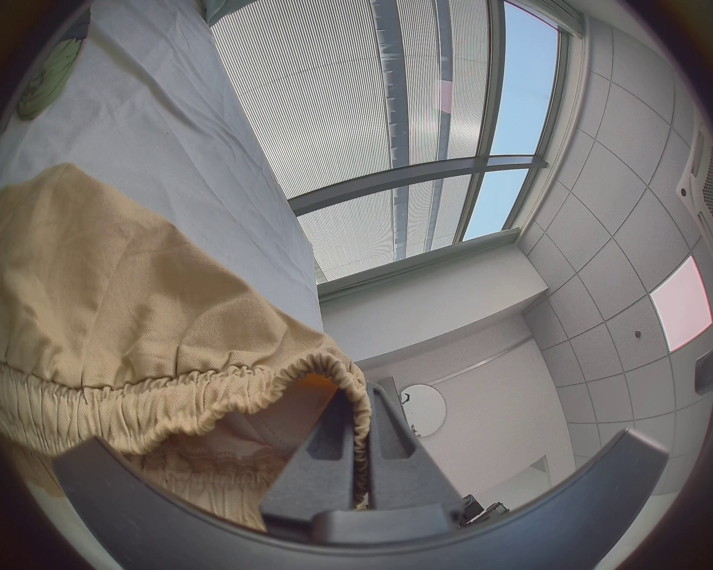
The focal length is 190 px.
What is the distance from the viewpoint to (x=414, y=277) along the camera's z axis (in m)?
2.137

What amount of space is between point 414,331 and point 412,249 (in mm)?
906

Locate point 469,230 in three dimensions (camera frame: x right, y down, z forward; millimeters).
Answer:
(1391, -679, 2106)

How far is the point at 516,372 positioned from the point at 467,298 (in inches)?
57.63

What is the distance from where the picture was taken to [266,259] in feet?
2.143

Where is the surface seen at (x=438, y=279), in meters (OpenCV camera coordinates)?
(0.932, -0.064, 2.092)

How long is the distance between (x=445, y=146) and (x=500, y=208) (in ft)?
4.167

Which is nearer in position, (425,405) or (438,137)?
(438,137)

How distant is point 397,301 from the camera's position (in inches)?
80.45

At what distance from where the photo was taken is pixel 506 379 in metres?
2.045

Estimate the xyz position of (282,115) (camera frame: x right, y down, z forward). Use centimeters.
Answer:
(-41.3, -95.4, 81.8)

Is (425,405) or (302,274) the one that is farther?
(425,405)

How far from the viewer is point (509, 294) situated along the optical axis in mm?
1909

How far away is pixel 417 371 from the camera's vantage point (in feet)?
7.535

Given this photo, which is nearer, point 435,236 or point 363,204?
point 363,204

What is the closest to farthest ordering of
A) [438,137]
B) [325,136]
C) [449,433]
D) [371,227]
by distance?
[325,136]
[438,137]
[371,227]
[449,433]

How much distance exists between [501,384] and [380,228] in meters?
2.566

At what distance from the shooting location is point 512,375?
204.6 cm

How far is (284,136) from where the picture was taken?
93.0cm

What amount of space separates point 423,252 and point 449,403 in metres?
1.919

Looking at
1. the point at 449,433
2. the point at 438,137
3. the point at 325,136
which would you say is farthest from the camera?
the point at 449,433

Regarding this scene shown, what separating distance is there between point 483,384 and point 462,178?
2.464 meters

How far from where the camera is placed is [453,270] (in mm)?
2118
